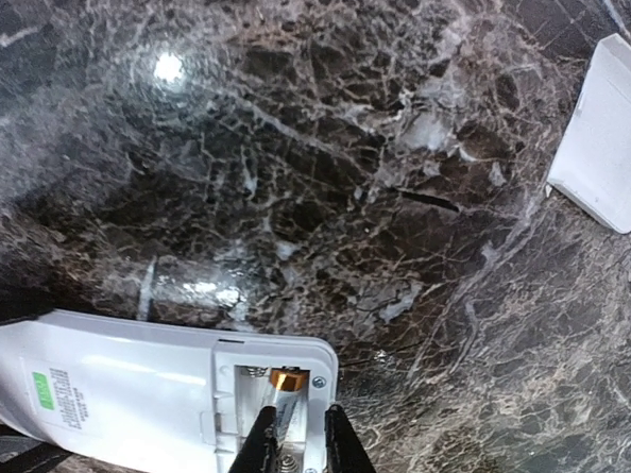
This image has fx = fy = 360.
quick q: the point at (384, 354) under 160 mm from the cam? Reply YES or NO. YES
So is the point at (79, 470) further from the camera than 94 mm, would you say? Reply YES or NO. YES
Between the point at (472, 222) and the point at (266, 453), what's closest to the camera? the point at (266, 453)
Find the distance between the point at (208, 333) and the point at (152, 186). (in millimeters) 47 mm
Can you measure the point at (266, 453) to the point at (562, 224) (millimeters)? 107 mm
Estimate the distance from the camera to the point at (152, 186). (in millimeters) 100 mm
